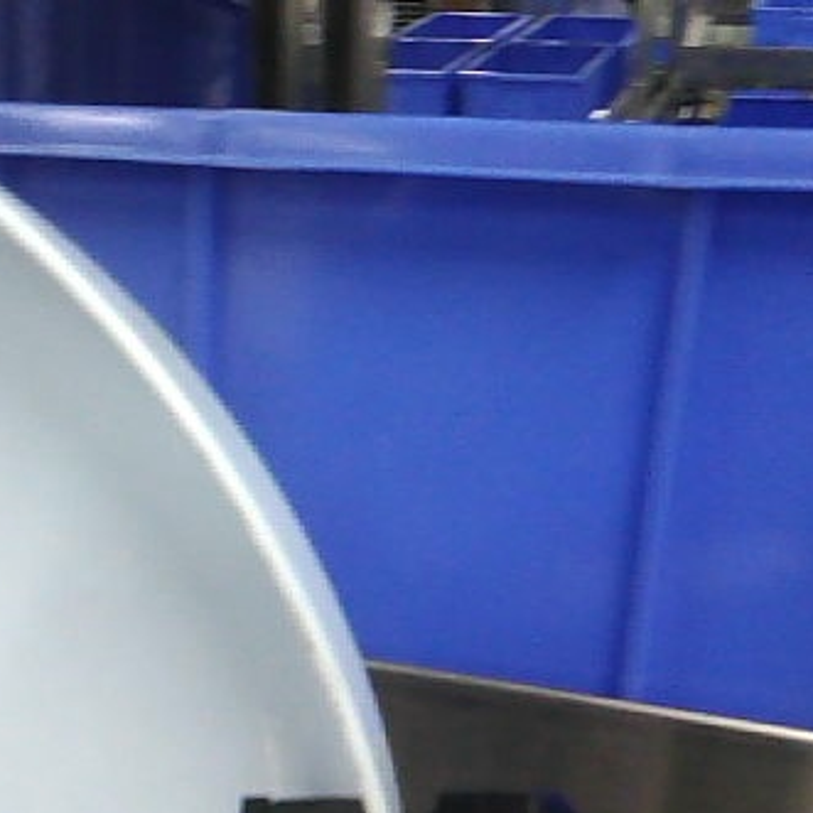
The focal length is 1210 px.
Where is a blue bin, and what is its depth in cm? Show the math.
Position in the image: (674, 416)
Edge pixels: (525, 678), (543, 125)
Size in pixels = sqrt((543 - 525)**2 + (678 - 125)**2) = 553 px
Actual size ~ 15.5 cm
Depth = focal length * actual size / size in pixels = 1210 * 15.5 / 553 = 33.9 cm
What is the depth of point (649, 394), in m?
0.326
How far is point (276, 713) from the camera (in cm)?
12.6
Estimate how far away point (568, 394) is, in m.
0.333
